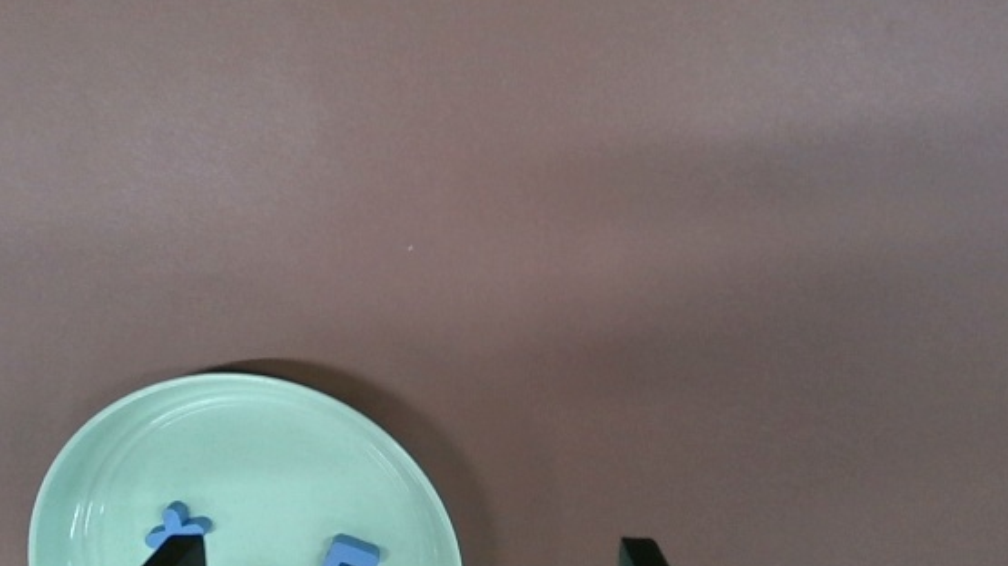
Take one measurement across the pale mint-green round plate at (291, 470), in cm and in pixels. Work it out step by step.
Physical size: about 19.5 cm
Edges: (29, 556), (458, 556)
Size in pixels = 458 - 29 = 429 px
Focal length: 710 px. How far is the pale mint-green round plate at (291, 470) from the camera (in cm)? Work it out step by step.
Depth = focal length * physical size / size in pixels = 710 * 19.5 / 429 = 32.3 cm
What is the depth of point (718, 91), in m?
0.29
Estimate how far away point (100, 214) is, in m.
0.31
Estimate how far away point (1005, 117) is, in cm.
29.5
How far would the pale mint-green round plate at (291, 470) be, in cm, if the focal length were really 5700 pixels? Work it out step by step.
Depth = focal length * physical size / size in pixels = 5700 * 19.5 / 429 = 259.1 cm
